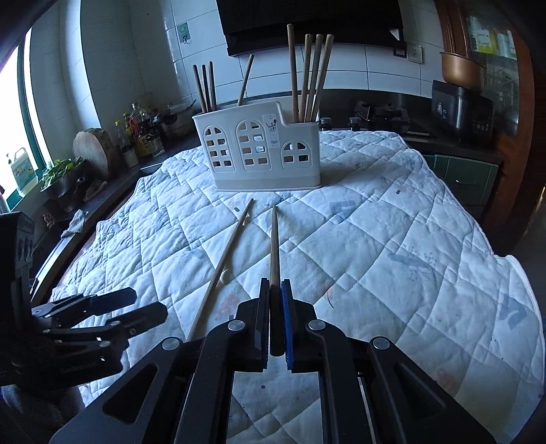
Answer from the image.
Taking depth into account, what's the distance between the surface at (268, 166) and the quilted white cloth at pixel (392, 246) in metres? 0.212 m
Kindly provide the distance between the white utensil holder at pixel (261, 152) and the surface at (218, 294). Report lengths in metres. 0.211 m
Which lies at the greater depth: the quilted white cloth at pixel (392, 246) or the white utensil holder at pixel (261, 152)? the white utensil holder
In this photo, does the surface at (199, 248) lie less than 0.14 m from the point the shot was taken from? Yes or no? no
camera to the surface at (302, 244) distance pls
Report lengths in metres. 0.240 m
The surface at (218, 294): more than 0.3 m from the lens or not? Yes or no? no
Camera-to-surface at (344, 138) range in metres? 0.497 m
